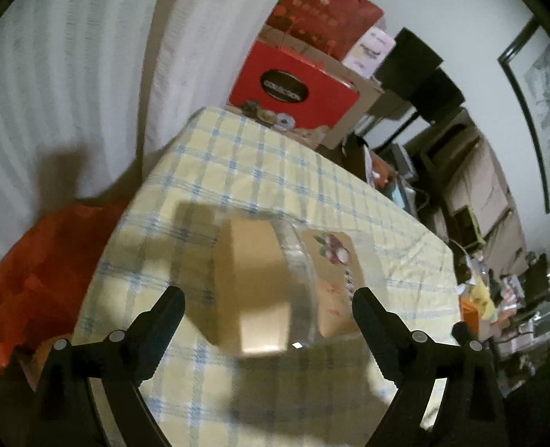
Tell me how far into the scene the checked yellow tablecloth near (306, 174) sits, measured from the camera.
About 28.3 centimeters.

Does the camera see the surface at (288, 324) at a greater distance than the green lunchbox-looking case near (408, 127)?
No green lunchbox-looking case in this image.

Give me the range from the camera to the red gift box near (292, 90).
About 44.5 centimeters.

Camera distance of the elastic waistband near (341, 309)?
Elastic waistband not visible.

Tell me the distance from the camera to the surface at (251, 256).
About 13.2 centimeters.

